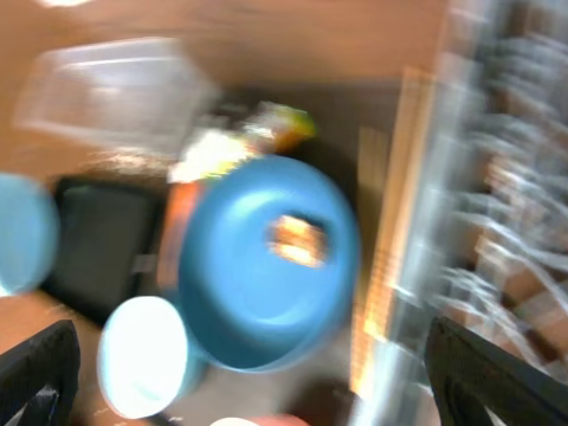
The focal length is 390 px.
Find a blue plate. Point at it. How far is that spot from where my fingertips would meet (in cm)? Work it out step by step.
Where the fingertips would meet: at (252, 352), depth: about 9.5 cm
Blue plate: at (265, 305), depth: about 38.7 cm
Forward = object depth - fingertip depth = 38.7 - 9.5 = 29.2 cm
Right of the fingertips: about 1.3 cm
Down from the fingertips: about 6.1 cm
Total distance = sqrt(forward^2 + right^2 + down^2) = sqrt(29.2^2 + 1.3^2 + 6.1^2) = 29.9 cm
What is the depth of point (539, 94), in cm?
29.2
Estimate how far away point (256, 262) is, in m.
0.407
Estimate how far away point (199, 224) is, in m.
0.422
